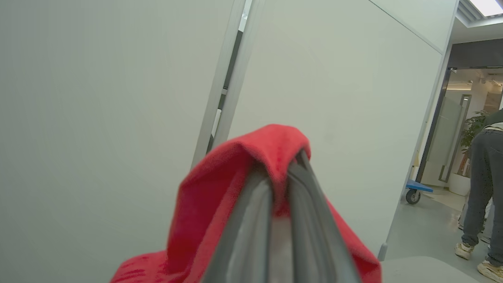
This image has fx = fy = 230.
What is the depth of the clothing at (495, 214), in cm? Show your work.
Physical span ≈ 91.1 cm
Endpoints: (491, 263), (502, 131)
Span in the image = √((502 − 491)² + (263 − 131)²) = 132 px
Distance from the camera = focal length × physical span / span in the image = 230 × 91.1 / 132 = 158.7 cm
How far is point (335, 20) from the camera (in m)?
0.796
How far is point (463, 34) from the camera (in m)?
3.422
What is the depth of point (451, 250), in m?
1.850
